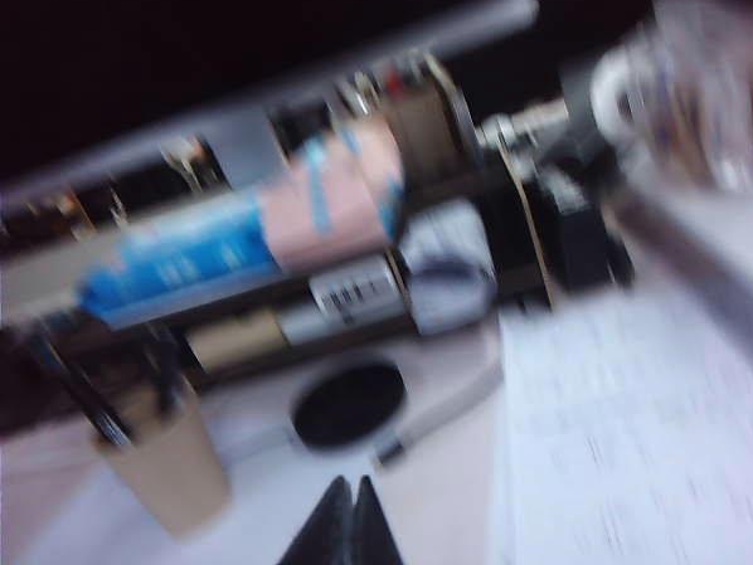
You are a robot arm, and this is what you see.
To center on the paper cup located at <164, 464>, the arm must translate left.
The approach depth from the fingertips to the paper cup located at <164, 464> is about 0.20 m.
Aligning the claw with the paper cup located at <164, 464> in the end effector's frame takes 0.16 m to the left and 0.24 m down.
